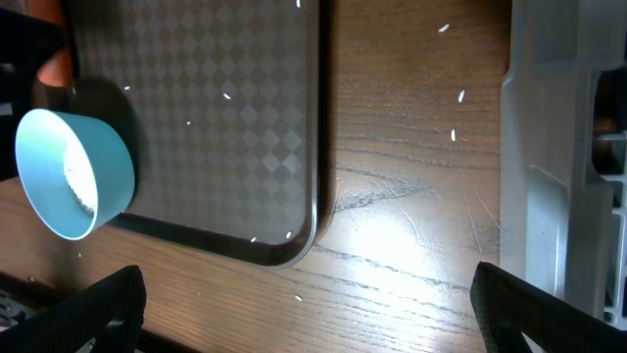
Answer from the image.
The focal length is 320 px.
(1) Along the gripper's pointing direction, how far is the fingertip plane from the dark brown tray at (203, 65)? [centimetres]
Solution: Approximately 18.6 centimetres.
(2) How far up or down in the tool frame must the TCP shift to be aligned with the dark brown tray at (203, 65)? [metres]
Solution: You'd move 0.046 metres up.
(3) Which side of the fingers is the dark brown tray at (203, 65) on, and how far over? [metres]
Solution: Looks like 0.084 metres left.
